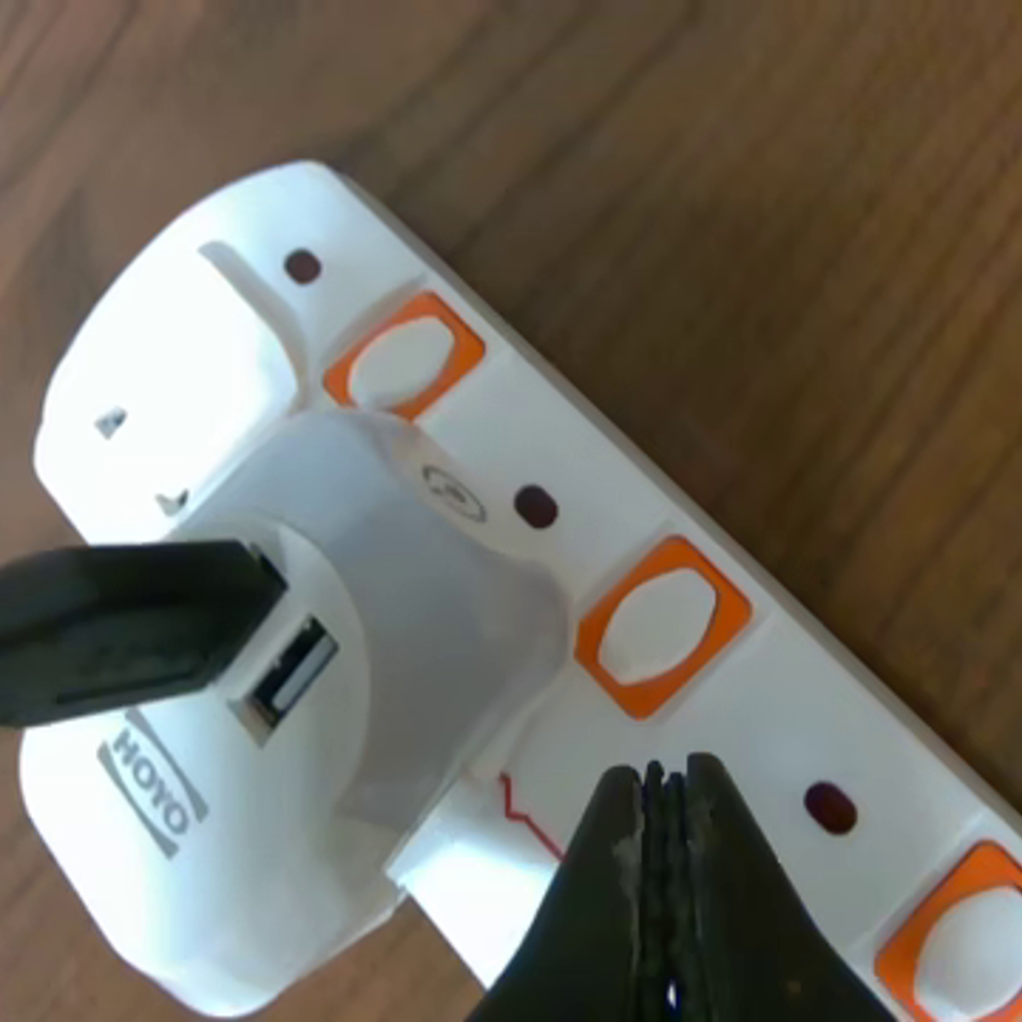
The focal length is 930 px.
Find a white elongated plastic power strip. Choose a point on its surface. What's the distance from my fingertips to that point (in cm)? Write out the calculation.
Where the fingertips would meet: pixel (630, 844), depth ≈ 9.5 cm
White elongated plastic power strip: pixel (966, 921), depth ≈ 10.8 cm
Forward = object depth - fingertip depth = 10.8 - 9.5 = 1.3 cm
Right of the fingertips ≈ 4.0 cm
Down from the fingertips ≈ 1.4 cm
Straight-line distance = √(forward² + right² + down²) = √(1.3² + 4.0² + 1.4²) = 4.4 cm
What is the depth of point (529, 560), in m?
0.105
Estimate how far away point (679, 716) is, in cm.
11.8
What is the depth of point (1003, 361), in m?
0.132
